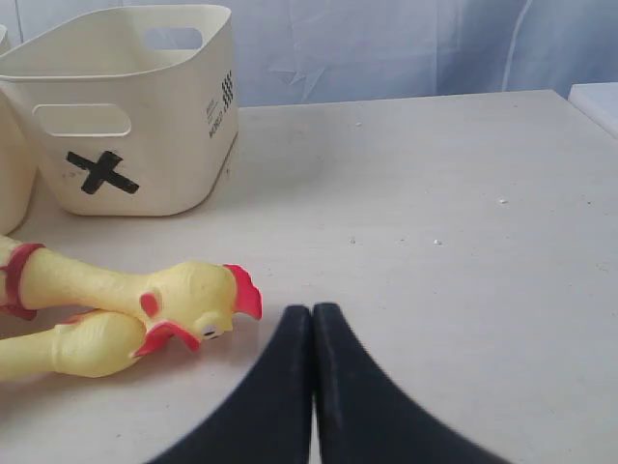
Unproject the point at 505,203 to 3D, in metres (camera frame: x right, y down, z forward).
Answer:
(0.186, -0.009, 0.451)

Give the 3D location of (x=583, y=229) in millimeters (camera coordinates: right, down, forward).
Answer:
(238, 15, 415)

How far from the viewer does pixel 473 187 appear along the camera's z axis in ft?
1.560

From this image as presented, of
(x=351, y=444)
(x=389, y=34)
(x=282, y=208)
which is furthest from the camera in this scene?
(x=389, y=34)

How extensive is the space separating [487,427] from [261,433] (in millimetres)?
253

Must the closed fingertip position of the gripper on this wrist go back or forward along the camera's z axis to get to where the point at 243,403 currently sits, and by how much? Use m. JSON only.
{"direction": "back", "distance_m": 0.044}

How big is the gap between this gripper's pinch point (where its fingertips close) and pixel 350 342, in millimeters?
26

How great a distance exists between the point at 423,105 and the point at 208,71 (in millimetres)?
317

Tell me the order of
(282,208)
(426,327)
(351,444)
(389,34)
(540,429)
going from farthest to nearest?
1. (389,34)
2. (282,208)
3. (426,327)
4. (540,429)
5. (351,444)

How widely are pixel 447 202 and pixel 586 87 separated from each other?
334 millimetres

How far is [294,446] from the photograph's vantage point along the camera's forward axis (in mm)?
63

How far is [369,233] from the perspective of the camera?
0.422m

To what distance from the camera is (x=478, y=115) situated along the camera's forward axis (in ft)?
1.990

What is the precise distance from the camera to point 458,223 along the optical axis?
1.405 feet

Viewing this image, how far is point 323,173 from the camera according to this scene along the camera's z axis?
50.6cm

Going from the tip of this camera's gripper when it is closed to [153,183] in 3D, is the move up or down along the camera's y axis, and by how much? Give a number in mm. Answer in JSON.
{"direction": "up", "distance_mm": 58}

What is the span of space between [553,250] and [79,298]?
36.1 centimetres

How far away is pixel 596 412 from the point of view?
28.1 cm

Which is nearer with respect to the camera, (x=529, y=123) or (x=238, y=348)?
(x=238, y=348)

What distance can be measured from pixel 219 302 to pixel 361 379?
0.746 feet

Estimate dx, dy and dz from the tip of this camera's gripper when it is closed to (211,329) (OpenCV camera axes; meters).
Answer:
(-0.061, 0.039, 0.176)

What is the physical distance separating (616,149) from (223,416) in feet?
1.904

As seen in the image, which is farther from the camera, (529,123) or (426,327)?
(529,123)

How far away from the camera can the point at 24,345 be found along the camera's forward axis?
291 mm

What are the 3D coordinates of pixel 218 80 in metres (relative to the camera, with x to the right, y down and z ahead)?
(-0.088, -0.131, 0.473)

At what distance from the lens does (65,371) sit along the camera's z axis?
294 millimetres
